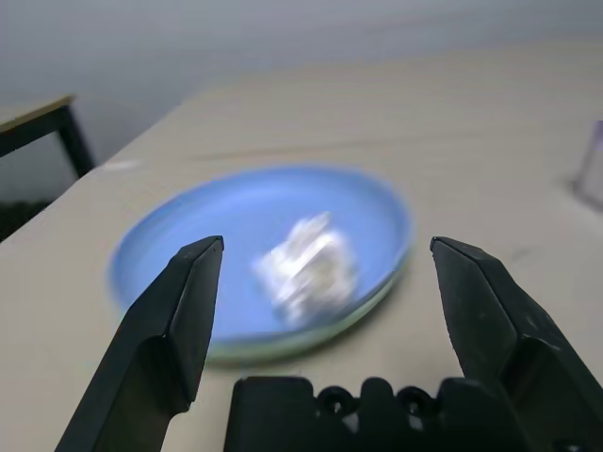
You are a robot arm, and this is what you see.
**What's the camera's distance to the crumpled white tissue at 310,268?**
18.4 cm

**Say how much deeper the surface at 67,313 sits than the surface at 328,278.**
7.1 cm

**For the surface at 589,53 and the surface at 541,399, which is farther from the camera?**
the surface at 589,53

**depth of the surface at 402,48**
115.0 cm

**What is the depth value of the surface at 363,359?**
19.0 cm

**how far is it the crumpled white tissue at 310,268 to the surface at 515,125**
39.2 cm

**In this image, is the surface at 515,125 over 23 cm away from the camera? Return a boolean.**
true

